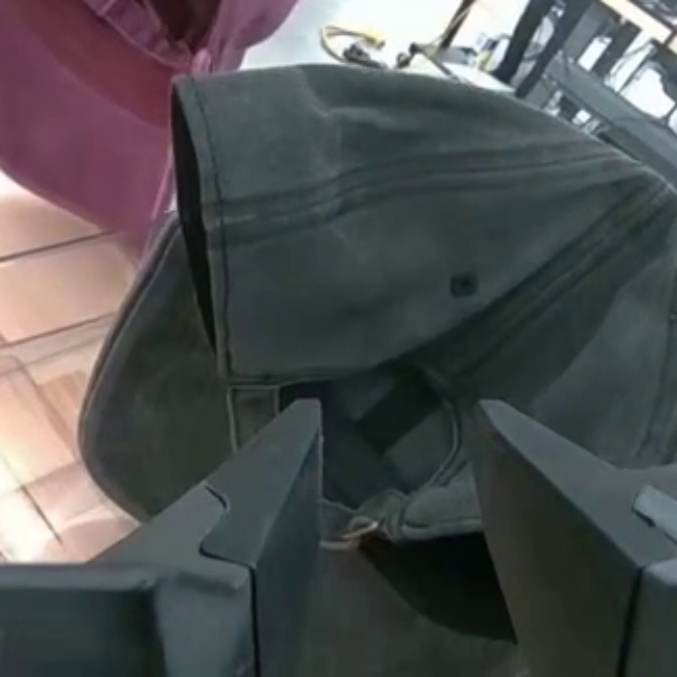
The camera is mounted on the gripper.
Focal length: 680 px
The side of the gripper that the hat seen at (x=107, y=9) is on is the left.
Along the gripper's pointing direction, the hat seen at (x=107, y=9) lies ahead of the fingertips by 25.5 cm.
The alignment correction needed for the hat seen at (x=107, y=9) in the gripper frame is 12.0 cm left and 7.6 cm up.
